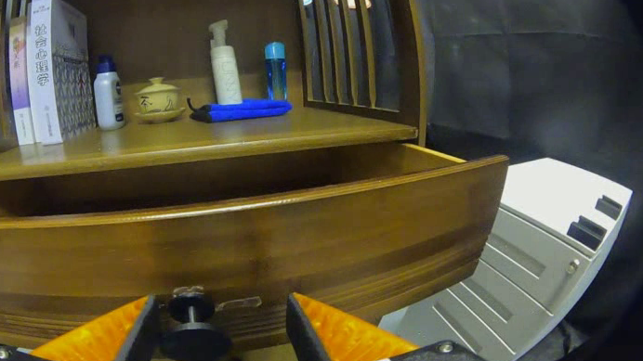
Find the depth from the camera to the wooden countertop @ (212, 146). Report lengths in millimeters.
That's 254 millimeters.

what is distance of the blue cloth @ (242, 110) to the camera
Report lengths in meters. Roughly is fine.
Roughly 0.41 meters.

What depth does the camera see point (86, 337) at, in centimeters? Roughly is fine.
The camera is 8 centimeters from point (86, 337).

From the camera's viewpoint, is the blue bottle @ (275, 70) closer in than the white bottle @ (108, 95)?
No

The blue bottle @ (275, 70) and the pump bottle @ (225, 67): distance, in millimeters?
Estimated: 88 millimeters.

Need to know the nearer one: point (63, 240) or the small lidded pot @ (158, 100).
The closer one is point (63, 240).

